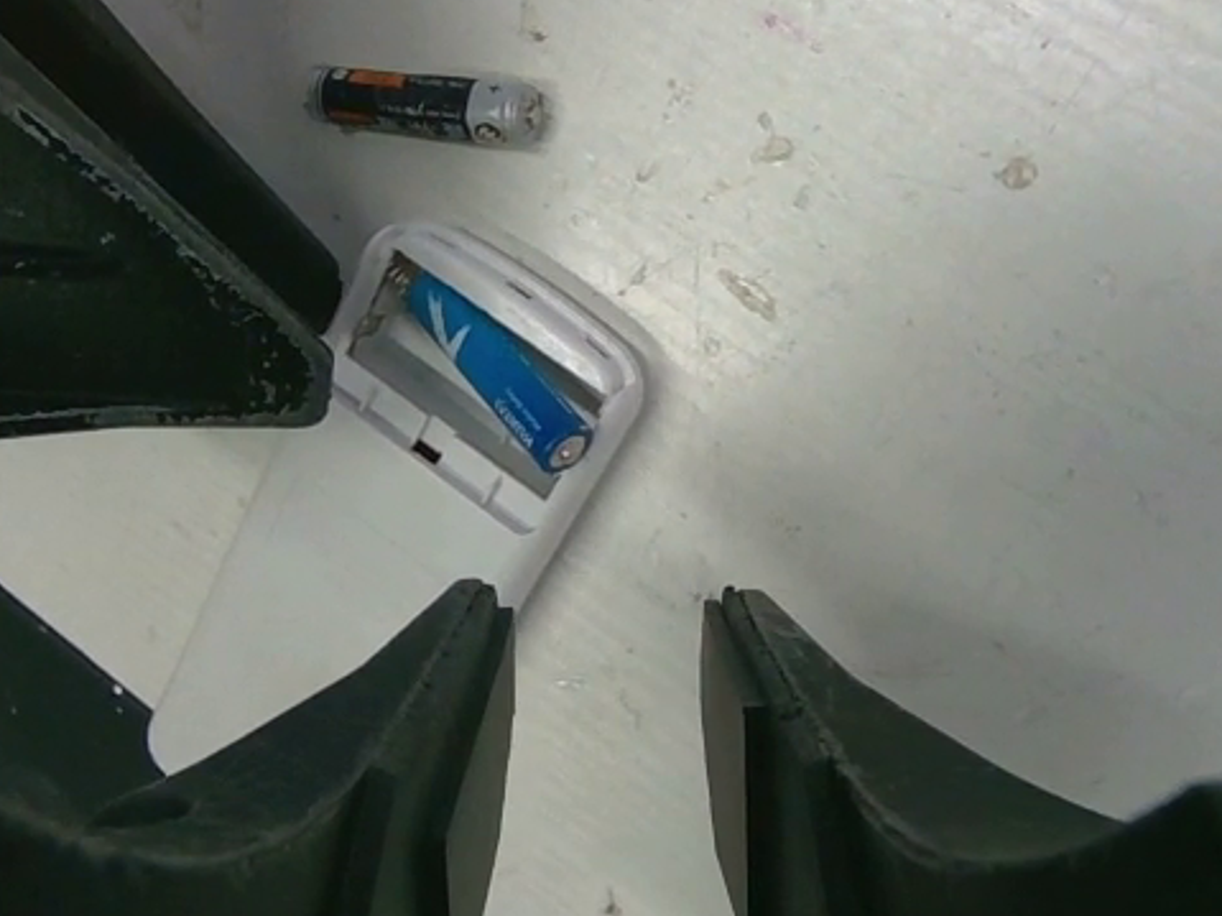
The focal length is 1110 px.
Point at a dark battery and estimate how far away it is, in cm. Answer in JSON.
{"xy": [480, 110], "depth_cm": 18.2}
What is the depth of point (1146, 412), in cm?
16.6
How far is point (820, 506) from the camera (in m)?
0.187
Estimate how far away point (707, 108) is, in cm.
17.8
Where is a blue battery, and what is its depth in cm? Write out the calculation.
Location: (549, 429)
Opposite edges: (416, 275), (577, 460)
Size in the image = sqrt((577 - 416)^2 + (460 - 275)^2) = 245 px
Real size ≈ 4.4 cm
Depth = focal length * real size / size in the image = 1110 * 4.4 / 245 = 19.9 cm
